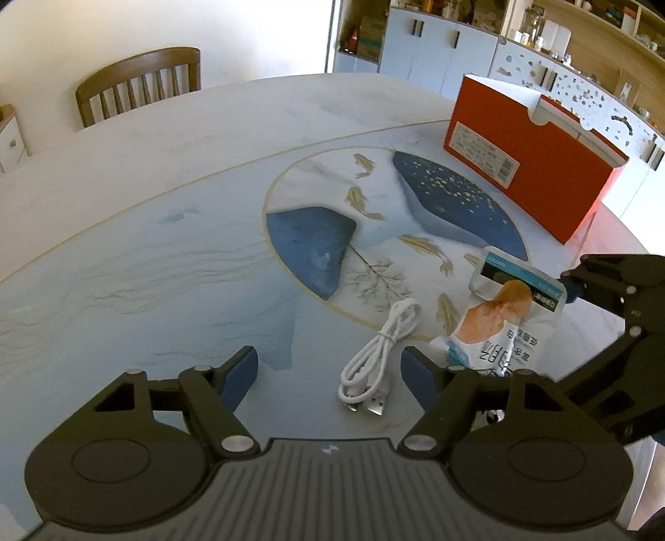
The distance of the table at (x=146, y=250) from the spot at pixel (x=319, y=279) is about 13.4 cm.
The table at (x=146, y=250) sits 20.5 cm from the camera.
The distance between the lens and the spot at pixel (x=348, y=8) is 215.3 cm.
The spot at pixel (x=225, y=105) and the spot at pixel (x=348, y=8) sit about 291.9 cm from each other.
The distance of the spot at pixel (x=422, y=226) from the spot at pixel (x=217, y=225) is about 16.8 cm.
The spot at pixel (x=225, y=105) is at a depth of 39.7 cm.
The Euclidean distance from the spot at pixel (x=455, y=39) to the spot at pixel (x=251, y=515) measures 248.3 cm.
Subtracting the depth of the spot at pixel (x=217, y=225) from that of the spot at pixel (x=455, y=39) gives 136.2 cm.
